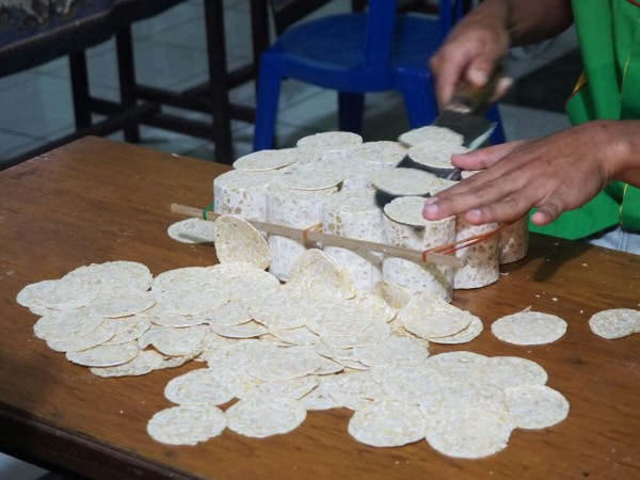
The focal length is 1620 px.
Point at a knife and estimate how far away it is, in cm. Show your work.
Position in the image: (458, 123)
Opposite edges: (382, 206), (501, 68)
Size in the image = √((501 - 382)² + (206 - 68)²) = 182 px
Real size ≈ 18.8 cm
Distance = focal length × real size / size in the image = 1620 × 18.8 / 182 = 167.3 cm
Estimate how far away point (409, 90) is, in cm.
246.3
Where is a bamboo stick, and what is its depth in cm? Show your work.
Position in the image: (333, 240)
Opposite edges: (171, 208), (463, 264)
Size in the image = √((463 - 171)² + (264 - 208)²) = 297 px
Real size ≈ 27.5 cm
Distance = focal length × real size / size in the image = 1620 × 27.5 / 297 = 150.0 cm
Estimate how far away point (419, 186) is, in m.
1.54
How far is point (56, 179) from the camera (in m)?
1.79
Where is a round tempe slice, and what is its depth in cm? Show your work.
Position in the image: (115, 275)
Opposite edges: (67, 273), (153, 277)
Size in the image = √((153 - 67)² + (277 - 273)²) = 86 px
Real size ≈ 8.2 cm
Distance = focal length × real size / size in the image = 1620 × 8.2 / 86 = 154.5 cm
